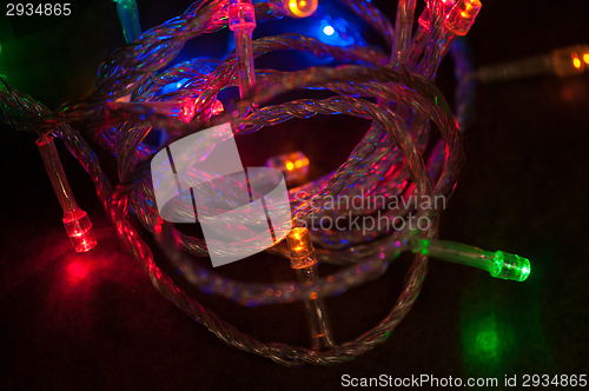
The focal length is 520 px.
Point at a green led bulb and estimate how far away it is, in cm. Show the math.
Pixel: (475, 258)
Opposite edges: (410, 242), (529, 271)
Apparent size = √((529 - 410)² + (271 - 242)²) = 122 px
True size ≈ 2.5 cm
Distance from the camera = focal length · true size / apparent size = 520 · 2.5 / 122 = 10.7 cm
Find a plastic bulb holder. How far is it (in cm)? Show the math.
Pixel: (66, 198)
Opposite edges: (42, 136), (87, 250)
Apparent size = √((87 - 42)² + (250 - 136)²) = 123 px
True size ≈ 2.7 cm
Distance from the camera = focal length · true size / apparent size = 520 · 2.7 / 123 = 11.4 cm
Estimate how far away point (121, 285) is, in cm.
12.7
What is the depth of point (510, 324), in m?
0.13
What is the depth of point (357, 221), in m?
0.13
